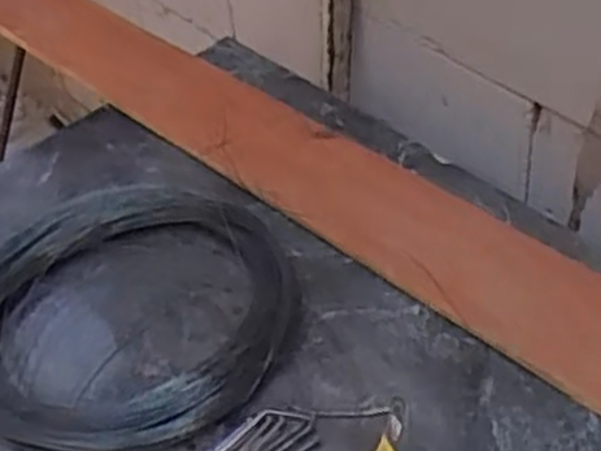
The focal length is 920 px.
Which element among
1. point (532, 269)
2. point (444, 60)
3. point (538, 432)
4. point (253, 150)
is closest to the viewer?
point (538, 432)

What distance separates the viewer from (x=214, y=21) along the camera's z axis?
143.5 cm

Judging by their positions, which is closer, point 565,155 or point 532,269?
point 532,269

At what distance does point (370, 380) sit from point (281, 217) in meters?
0.210

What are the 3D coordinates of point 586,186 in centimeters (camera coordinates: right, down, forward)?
(31.7, -4.4, 100.4)

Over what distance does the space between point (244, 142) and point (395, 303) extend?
0.861ft

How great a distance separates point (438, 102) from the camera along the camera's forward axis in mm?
1114

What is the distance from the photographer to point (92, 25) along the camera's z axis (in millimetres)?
1127

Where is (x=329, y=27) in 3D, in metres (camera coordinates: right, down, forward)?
(0.035, -0.242, 1.136)

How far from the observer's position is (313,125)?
1.006 m

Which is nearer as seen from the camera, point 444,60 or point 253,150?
point 253,150

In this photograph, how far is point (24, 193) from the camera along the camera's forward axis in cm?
100.0

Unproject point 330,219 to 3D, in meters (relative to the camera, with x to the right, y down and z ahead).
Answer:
(0.029, -0.006, 0.887)

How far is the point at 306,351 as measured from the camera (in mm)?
805

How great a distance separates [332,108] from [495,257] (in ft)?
0.942

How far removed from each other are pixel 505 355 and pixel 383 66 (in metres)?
0.490

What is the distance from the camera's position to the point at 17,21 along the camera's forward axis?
115.8 centimetres

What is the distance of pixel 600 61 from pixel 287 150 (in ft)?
1.082

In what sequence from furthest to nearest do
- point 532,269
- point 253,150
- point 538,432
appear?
point 253,150, point 532,269, point 538,432

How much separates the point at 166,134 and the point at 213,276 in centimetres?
22.5

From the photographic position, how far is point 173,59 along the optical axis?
1099mm

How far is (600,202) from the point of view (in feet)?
3.273

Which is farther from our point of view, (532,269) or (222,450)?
(532,269)
